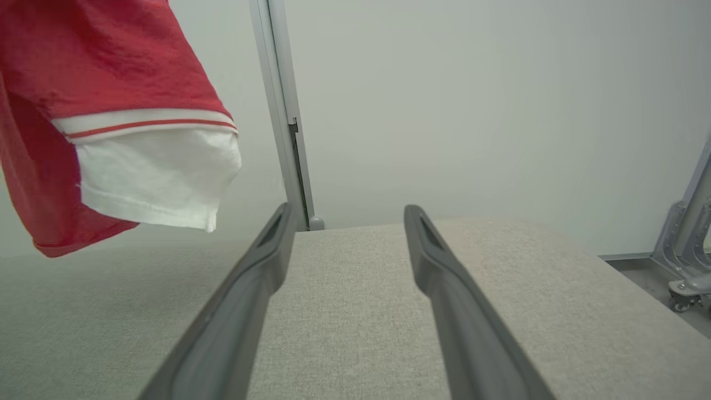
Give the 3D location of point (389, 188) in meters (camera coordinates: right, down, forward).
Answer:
(0.089, -0.023, 0.683)

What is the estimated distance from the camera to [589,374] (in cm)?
18.8

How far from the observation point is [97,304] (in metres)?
0.29

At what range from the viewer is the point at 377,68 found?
1.873 ft

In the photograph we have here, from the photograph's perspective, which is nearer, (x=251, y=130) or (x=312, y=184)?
(x=251, y=130)

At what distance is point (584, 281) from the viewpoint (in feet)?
0.90

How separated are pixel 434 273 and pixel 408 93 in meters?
0.58

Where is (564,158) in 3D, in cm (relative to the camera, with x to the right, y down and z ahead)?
(51.1, -9.5, 64.7)

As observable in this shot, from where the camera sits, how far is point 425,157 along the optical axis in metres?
0.65

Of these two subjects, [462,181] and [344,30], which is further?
[462,181]

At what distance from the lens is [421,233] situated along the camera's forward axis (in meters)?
0.09

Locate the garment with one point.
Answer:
(100,122)

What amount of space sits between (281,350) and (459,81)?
0.59 meters

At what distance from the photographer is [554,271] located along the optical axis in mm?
292

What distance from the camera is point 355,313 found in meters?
0.26

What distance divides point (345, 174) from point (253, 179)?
22.8cm

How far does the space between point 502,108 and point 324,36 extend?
16.40 inches

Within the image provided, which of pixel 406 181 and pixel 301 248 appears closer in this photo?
pixel 301 248

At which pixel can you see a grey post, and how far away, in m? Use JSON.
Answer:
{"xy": [280, 111], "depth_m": 0.611}
